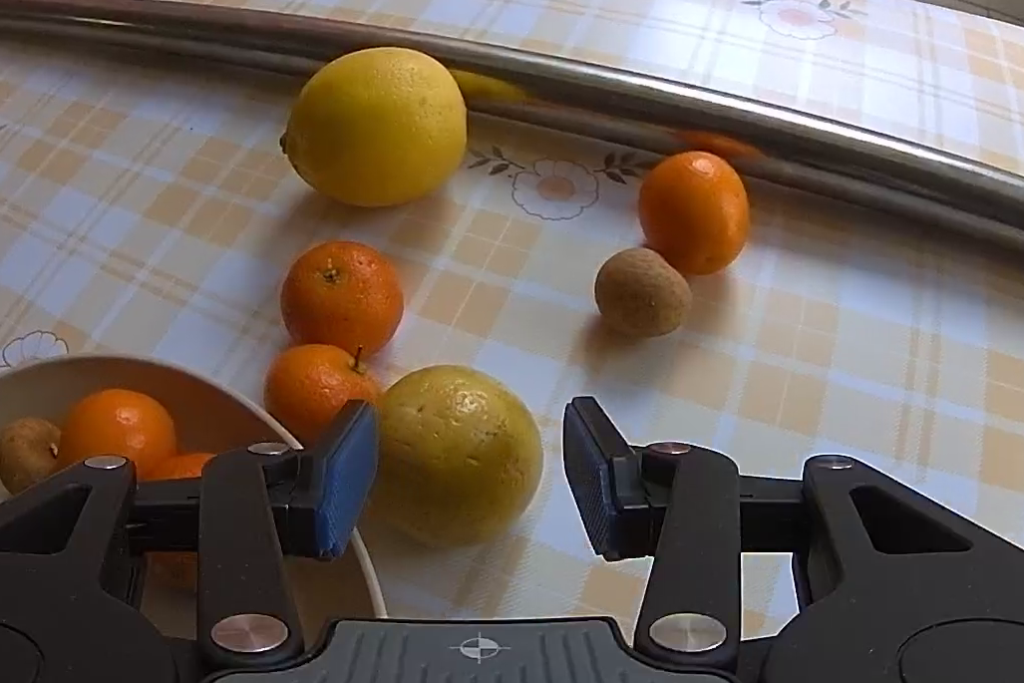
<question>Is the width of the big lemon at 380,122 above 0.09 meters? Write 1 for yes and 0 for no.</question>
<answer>0</answer>
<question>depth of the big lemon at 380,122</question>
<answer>roughly 0.241 meters</answer>
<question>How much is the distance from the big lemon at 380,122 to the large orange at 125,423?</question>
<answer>roughly 0.124 meters</answer>
